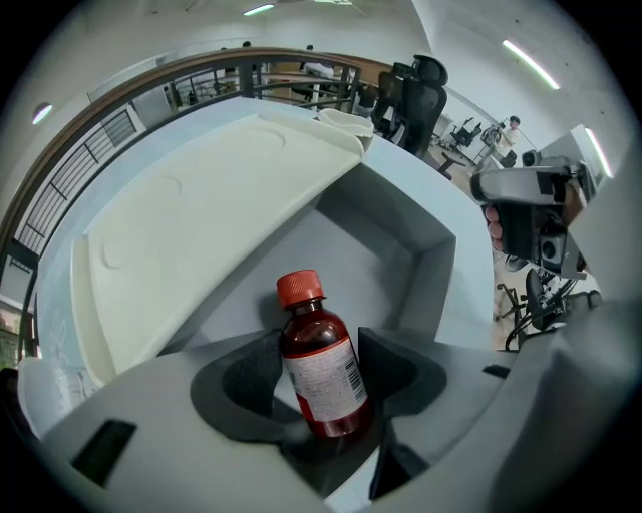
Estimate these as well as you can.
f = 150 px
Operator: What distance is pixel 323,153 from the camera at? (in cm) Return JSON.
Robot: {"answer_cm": 11.5}
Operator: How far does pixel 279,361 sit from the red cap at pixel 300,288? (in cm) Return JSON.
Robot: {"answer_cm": 4.7}
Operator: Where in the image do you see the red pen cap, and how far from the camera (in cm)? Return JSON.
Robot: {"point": null, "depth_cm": null}
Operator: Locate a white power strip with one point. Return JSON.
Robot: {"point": null}
